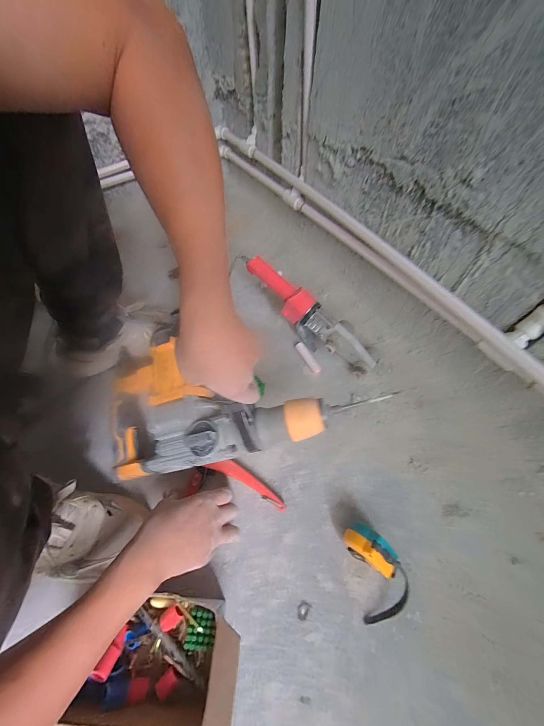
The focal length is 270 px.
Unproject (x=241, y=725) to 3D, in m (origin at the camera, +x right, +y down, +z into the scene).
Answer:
(-0.037, 0.443, 0.329)

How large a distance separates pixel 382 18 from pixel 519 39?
18.7 cm

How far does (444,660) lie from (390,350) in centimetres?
48.8

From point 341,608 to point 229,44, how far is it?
1.20 m

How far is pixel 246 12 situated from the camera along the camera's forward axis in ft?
1.93

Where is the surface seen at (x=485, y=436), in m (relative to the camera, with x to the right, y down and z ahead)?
(0.385, 0.132, 0.486)

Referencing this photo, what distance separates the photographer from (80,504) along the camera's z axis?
392 mm

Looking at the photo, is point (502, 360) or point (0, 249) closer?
point (0, 249)

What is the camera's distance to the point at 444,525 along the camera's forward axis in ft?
1.45

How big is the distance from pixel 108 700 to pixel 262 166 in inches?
40.24

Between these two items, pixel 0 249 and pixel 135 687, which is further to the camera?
pixel 135 687

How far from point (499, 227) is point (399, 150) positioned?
7.56 inches

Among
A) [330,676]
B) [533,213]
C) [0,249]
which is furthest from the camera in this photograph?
[330,676]

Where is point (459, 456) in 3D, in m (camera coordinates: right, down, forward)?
(0.337, 0.167, 0.485)

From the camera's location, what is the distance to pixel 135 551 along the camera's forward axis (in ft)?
1.01

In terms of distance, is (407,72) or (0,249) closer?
(0,249)

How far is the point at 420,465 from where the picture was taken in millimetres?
489

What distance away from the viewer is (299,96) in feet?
1.78

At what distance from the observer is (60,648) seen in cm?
24.3

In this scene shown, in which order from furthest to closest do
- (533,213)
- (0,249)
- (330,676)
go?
(330,676)
(533,213)
(0,249)

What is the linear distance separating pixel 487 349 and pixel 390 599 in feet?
1.30

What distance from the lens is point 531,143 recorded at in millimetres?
295

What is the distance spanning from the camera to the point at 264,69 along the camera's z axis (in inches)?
23.87
